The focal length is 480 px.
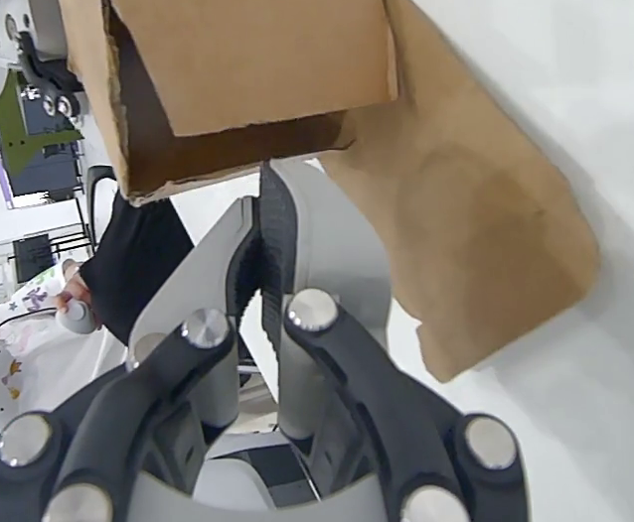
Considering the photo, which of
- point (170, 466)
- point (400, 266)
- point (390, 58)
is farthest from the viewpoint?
point (400, 266)

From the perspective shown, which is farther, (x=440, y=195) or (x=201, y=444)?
(x=440, y=195)

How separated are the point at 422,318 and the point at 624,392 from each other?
6.4 centimetres

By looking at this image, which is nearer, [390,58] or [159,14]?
[159,14]

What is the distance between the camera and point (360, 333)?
0.278ft

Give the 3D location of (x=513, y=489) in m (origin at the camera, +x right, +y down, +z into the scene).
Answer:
(0.026, 0.031, 0.068)

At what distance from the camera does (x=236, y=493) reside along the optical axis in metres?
0.481

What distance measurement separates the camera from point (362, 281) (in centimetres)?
9.8

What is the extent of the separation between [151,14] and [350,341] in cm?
8.3

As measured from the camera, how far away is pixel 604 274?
0.103 m

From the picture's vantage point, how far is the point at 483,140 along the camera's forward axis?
116mm

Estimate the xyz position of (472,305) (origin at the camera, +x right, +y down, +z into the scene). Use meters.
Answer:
(0.045, 0.012, 0.140)

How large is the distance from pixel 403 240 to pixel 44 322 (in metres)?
0.928

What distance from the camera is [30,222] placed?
4260 millimetres

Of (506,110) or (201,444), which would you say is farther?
(506,110)

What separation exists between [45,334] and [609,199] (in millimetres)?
986

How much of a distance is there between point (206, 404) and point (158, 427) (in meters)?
0.011

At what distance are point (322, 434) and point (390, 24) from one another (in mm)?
108

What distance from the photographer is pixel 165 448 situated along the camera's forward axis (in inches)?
3.00

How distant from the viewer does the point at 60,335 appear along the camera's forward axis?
0.886 m

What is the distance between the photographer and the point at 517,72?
10.3cm

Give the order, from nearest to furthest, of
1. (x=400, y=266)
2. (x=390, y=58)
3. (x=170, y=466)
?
(x=170, y=466) → (x=390, y=58) → (x=400, y=266)

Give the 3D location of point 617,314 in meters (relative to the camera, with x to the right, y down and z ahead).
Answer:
(0.064, 0.011, 0.103)
